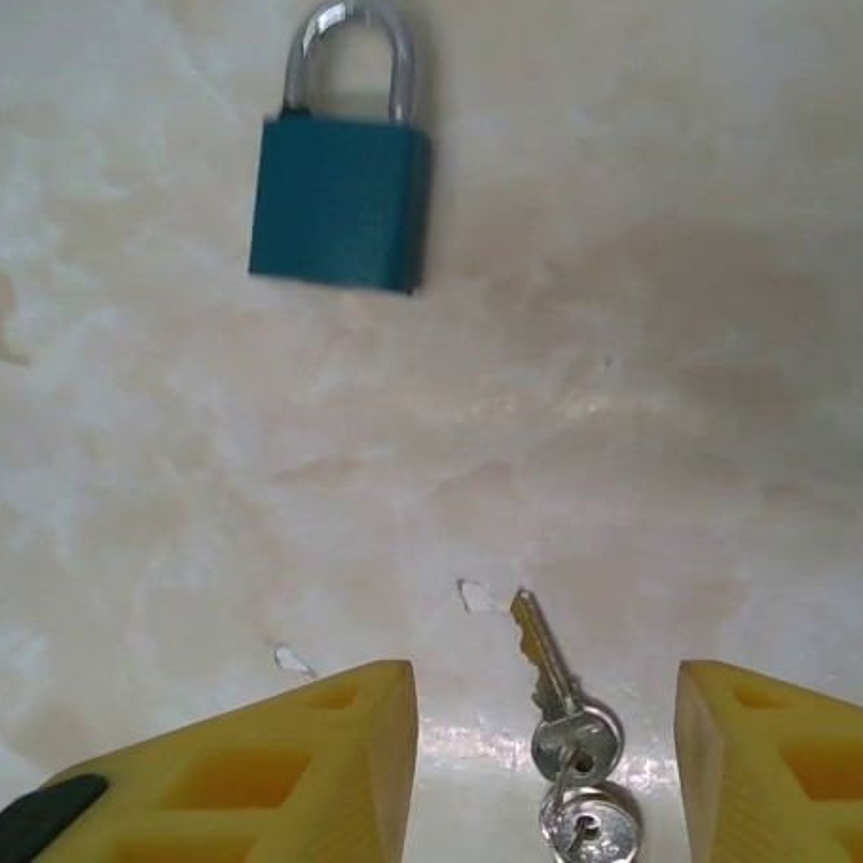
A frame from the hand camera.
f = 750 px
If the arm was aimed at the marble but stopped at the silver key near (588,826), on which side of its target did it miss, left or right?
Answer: left
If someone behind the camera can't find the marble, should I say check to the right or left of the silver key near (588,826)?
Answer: right
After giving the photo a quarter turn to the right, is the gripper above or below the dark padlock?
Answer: below
